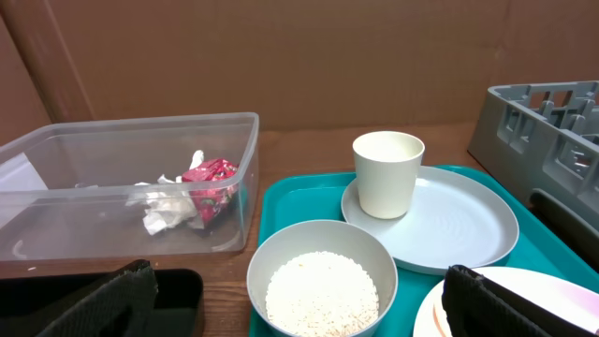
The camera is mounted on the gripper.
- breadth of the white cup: 6.3 cm
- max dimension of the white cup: 10.2 cm
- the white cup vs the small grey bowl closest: the small grey bowl
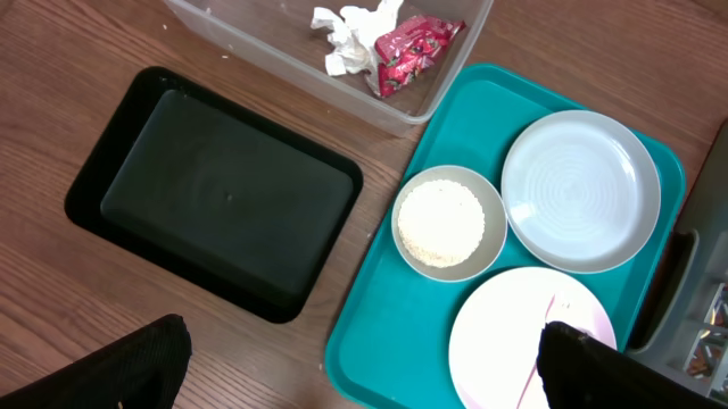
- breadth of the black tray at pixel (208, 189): 27.2 cm
